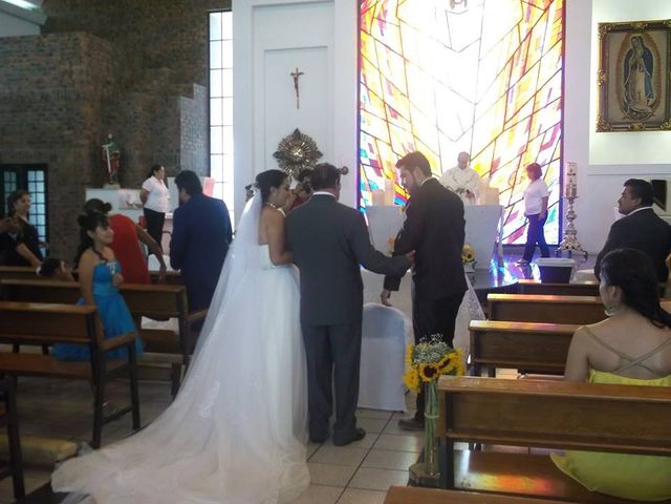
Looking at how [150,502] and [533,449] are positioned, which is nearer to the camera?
[150,502]

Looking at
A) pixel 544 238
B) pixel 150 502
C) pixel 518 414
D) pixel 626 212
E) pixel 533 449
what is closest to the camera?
pixel 518 414

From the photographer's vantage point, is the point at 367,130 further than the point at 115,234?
Yes

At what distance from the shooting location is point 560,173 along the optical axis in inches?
475

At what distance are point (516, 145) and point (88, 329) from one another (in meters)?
9.53

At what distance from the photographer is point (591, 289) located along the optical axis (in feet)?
18.5

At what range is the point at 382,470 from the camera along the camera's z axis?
3.95 m

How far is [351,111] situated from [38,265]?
22.9 ft

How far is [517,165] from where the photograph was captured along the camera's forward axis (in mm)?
12430

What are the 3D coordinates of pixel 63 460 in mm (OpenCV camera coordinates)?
(-1505, 1151, 3996)

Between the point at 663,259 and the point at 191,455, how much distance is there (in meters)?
3.58

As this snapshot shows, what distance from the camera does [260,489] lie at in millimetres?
3555

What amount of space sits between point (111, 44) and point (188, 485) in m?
15.1

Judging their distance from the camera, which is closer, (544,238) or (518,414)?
(518,414)

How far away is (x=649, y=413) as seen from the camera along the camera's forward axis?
2.49m

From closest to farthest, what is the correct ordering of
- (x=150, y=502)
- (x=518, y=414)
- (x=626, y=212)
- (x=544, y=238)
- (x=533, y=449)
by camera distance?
1. (x=518, y=414)
2. (x=150, y=502)
3. (x=533, y=449)
4. (x=626, y=212)
5. (x=544, y=238)

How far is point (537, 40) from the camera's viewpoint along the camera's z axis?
12211mm

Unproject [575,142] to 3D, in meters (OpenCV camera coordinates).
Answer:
(3.92, -1.79, 11.83)

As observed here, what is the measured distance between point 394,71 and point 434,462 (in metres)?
10.0

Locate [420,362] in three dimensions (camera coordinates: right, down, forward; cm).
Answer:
(43, 56, 365)

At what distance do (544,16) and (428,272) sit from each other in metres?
9.03

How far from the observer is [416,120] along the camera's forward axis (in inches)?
502

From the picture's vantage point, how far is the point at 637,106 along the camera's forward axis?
12133mm
